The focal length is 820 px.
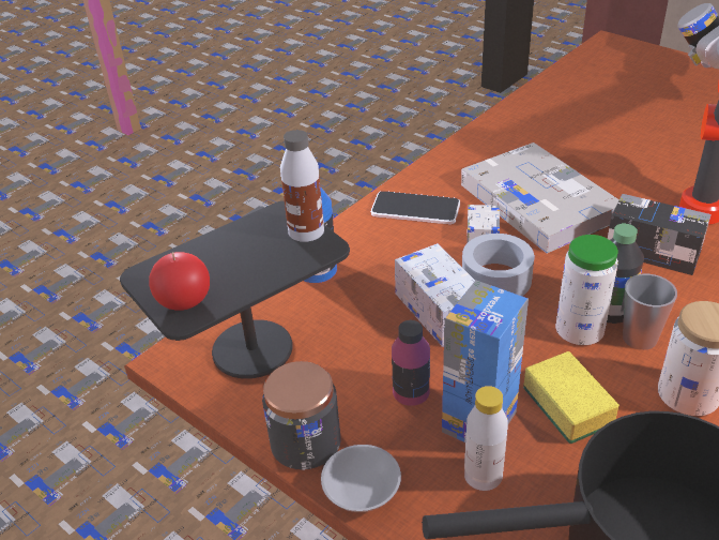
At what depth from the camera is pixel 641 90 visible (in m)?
1.710

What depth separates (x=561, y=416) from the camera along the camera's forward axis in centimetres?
101.0

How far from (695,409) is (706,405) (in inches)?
0.55

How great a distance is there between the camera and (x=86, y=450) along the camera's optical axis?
2.155 metres

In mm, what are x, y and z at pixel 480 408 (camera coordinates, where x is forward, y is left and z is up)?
(893, -133, -151)

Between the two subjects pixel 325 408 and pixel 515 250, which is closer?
pixel 325 408

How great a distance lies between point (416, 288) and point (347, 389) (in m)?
0.177

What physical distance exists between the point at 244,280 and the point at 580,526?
490mm

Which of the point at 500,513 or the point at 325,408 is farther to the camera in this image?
the point at 325,408

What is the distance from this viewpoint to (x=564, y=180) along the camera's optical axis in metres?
1.401

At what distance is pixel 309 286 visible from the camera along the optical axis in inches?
50.03

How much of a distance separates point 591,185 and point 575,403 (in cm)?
49.9

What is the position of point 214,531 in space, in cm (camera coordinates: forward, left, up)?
(194.6, 34.2, -61.7)

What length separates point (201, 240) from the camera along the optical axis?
1105mm

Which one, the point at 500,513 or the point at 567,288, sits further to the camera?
the point at 567,288

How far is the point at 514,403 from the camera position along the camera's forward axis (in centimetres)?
103.1

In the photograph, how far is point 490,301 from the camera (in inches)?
36.61
